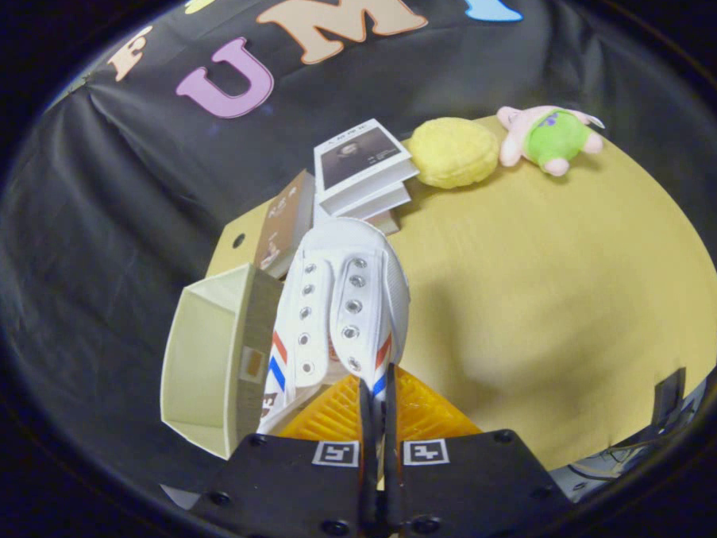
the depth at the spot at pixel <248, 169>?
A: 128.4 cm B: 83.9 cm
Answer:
B: 83.9 cm
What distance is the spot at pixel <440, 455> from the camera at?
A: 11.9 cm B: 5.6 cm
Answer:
B: 5.6 cm
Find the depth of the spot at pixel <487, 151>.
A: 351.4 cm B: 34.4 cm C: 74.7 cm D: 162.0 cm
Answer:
B: 34.4 cm
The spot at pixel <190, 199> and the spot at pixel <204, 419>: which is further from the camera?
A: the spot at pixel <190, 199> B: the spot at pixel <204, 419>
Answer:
A: the spot at pixel <190, 199>
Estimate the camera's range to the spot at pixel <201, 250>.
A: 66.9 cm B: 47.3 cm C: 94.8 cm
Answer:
C: 94.8 cm
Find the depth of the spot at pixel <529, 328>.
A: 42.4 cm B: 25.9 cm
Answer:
B: 25.9 cm
